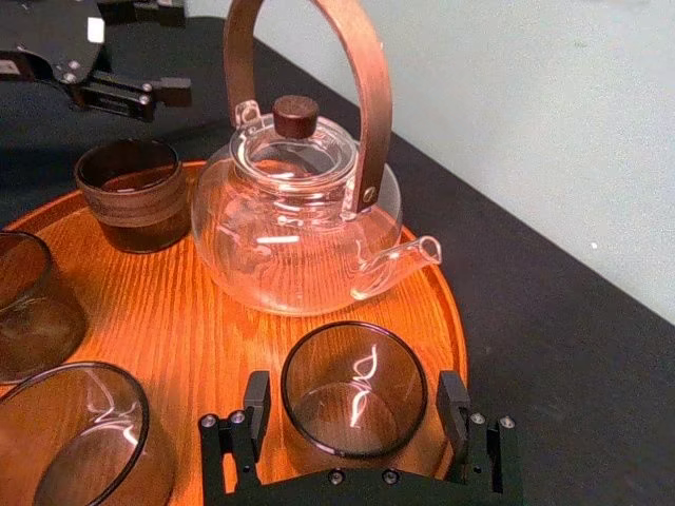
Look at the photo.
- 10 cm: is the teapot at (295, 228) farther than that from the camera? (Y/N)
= Y
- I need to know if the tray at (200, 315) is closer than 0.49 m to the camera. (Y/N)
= Y
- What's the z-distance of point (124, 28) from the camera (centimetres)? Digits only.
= 65.3
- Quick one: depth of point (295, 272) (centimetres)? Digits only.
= 24.7
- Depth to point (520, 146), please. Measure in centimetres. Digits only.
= 36.3
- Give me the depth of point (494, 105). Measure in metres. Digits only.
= 0.369
